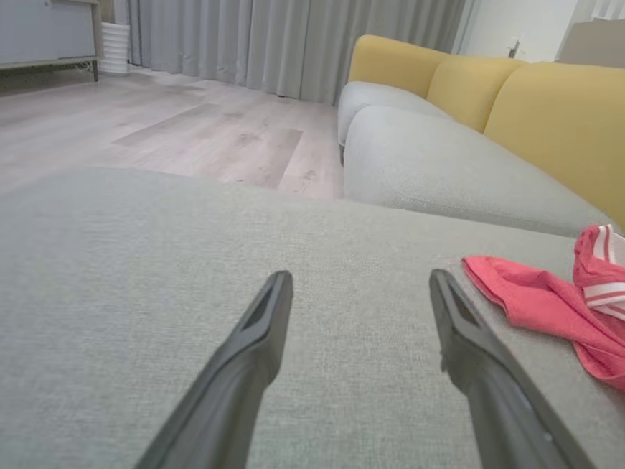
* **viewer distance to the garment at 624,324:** 24 cm
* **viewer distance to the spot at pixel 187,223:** 33 cm
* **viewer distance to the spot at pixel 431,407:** 18 cm
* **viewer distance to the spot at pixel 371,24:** 328 cm
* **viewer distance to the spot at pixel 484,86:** 162 cm
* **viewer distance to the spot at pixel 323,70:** 349 cm
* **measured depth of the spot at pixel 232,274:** 27 cm
